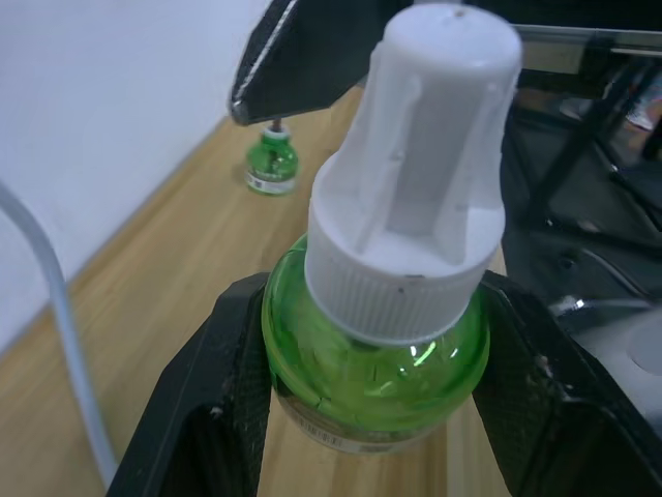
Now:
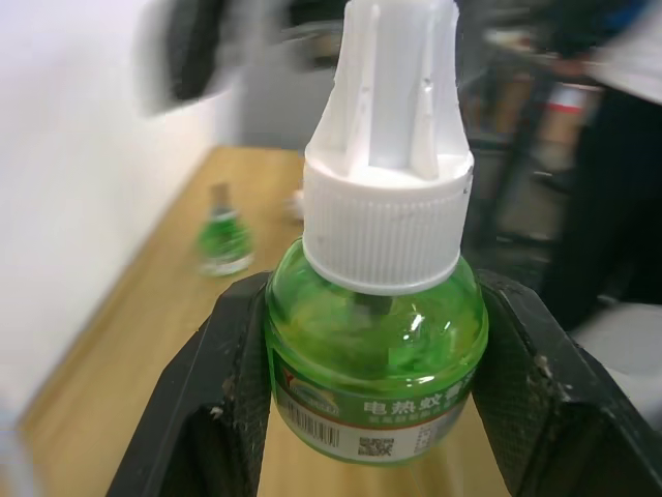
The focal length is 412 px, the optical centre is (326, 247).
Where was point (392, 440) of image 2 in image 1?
moved
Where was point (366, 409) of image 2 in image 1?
moved
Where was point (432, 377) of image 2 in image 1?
moved
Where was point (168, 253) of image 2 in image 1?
[216, 163]
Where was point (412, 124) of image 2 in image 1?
moved
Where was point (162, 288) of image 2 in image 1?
[207, 195]
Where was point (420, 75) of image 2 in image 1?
moved
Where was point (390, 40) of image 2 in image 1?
moved
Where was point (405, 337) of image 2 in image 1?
moved
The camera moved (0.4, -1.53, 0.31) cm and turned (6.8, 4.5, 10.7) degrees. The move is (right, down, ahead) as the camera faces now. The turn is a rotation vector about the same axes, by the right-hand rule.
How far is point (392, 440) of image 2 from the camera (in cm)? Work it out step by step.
In image 1: it moved, so can't triangulate
Estimated depth ~ 7.0 cm
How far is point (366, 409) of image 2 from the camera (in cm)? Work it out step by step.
In image 1: it moved, so can't triangulate
Estimated depth ~ 6.7 cm
